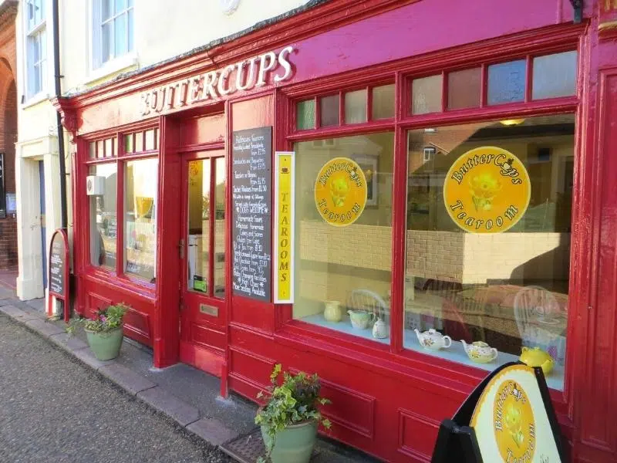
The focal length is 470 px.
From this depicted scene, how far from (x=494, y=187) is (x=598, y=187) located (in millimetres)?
684

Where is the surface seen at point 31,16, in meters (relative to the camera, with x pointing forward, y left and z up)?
(8.38, 4.93, 3.82)

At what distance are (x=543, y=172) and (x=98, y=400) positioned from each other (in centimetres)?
428

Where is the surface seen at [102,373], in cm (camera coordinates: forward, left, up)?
(506, 221, -153)

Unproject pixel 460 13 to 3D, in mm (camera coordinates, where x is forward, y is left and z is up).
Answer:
(2873, -929, 1329)

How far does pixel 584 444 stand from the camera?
2.46m

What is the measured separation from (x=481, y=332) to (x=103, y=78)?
5716mm

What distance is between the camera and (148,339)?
5691mm

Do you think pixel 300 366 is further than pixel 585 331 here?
Yes

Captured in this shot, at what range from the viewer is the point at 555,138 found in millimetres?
2916

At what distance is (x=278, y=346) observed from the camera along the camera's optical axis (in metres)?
3.96

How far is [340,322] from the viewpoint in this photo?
4086mm

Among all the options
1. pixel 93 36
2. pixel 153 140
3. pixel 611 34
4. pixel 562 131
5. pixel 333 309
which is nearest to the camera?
pixel 611 34

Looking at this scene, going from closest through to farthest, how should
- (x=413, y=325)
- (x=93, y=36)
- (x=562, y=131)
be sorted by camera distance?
(x=562, y=131)
(x=413, y=325)
(x=93, y=36)

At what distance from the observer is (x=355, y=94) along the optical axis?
3.60 metres

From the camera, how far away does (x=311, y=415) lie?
3236mm

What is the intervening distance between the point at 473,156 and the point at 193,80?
2.96 metres

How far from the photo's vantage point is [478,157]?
3.09m

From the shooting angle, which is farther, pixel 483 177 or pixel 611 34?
pixel 483 177

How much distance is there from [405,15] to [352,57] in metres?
0.47

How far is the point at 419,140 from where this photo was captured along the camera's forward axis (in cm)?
336

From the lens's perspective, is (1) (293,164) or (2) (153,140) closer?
(1) (293,164)

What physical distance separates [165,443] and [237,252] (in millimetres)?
1653
